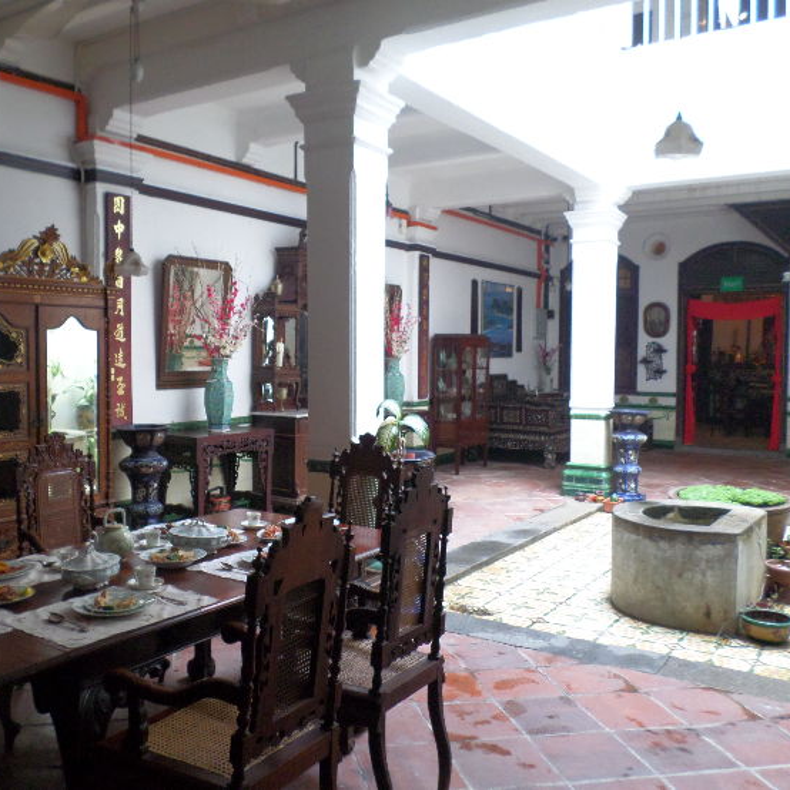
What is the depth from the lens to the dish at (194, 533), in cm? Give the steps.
Edges: (168, 529), (228, 539)
Actual size across the view ≈ 22.9 cm
Apparent size = √((228 - 168)² + (539 - 529)²) = 61 px
Focal length ≈ 760 px
Depth = focal length · actual size / apparent size = 760 · 22.9 / 61 = 285.3 cm
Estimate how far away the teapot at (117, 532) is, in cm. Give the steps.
Edges: (120, 507), (120, 557)
Actual size across the view ≈ 19.1 cm
Apparent size = 557 - 507 = 50 px
Depth = focal length · actual size / apparent size = 760 · 19.1 / 50 = 290.3 cm
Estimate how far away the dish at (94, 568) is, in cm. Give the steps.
Edges: (60, 566), (120, 566)
Actual size across the view ≈ 19.2 cm
Apparent size = 120 - 60 = 60 px
Depth = focal length · actual size / apparent size = 760 · 19.2 / 60 = 243.2 cm
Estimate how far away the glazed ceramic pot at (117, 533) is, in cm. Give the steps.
Edges: (121, 507), (121, 558)
Actual size across the view ≈ 19.2 cm
Apparent size = 558 - 507 = 51 px
Depth = focal length · actual size / apparent size = 760 · 19.2 / 51 = 286.1 cm
